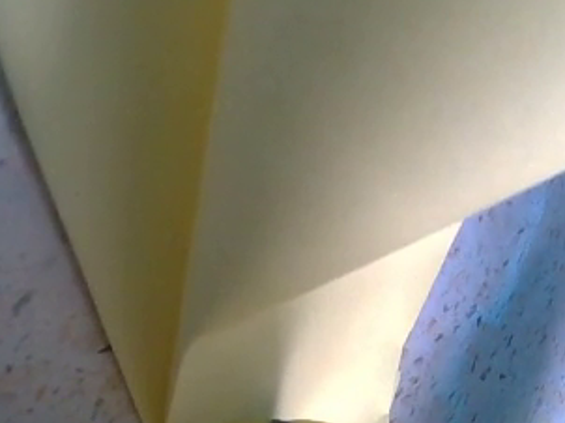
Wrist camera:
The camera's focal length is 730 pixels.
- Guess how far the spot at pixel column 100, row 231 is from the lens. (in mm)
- 62 mm
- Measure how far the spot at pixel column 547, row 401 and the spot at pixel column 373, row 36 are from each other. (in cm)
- 16.7 cm
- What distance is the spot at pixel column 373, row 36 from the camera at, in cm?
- 7.0 cm
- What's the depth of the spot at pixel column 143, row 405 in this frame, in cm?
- 7.5 cm
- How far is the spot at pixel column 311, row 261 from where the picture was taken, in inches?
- 3.2 in
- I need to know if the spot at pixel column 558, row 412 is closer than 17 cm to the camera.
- nope
